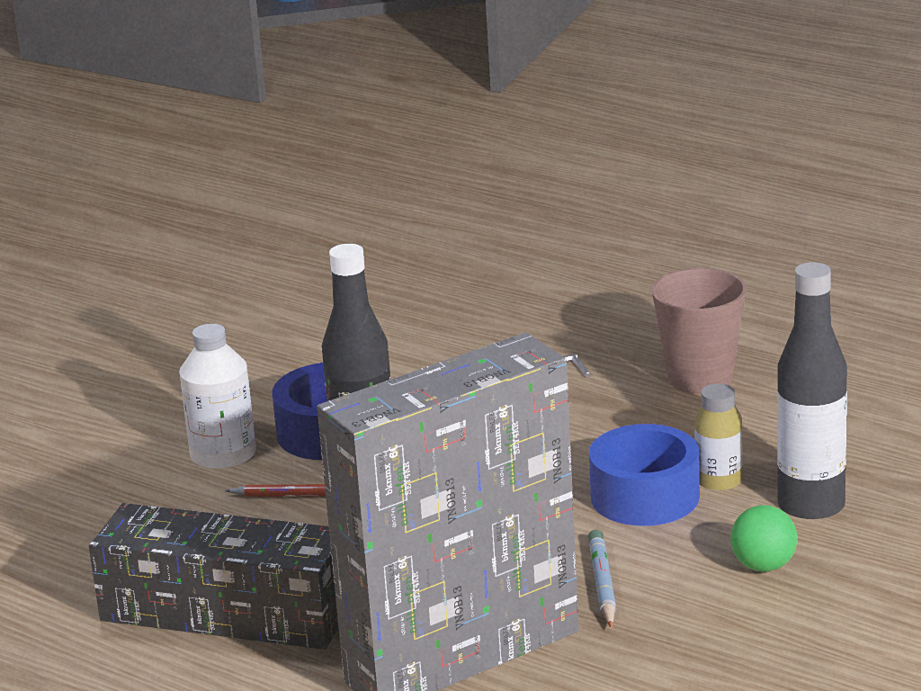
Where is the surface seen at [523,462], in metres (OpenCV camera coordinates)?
(0.050, 0.092, 1.982)

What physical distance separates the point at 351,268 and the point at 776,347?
1.666 feet

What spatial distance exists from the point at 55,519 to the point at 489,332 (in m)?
0.517

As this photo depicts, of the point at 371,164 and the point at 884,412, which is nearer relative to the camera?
the point at 884,412

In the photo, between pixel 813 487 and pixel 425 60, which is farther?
pixel 425 60

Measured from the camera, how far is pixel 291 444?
2.369m

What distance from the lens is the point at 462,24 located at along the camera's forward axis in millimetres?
3366

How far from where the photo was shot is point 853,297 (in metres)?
2.593

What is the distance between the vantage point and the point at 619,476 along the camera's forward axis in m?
2.211

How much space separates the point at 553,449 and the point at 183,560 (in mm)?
332

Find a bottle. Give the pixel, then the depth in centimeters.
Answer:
(811, 404), 216.5 centimeters

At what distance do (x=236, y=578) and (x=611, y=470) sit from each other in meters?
0.360

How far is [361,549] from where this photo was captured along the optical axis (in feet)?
6.338

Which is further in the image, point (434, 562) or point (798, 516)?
point (798, 516)

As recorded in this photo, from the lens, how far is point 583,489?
2287 millimetres

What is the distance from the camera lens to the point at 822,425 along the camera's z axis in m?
2.175

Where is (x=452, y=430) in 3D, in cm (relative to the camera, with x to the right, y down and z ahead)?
(-0.6, 6.5, 193.0)

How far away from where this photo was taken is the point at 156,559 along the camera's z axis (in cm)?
209.2
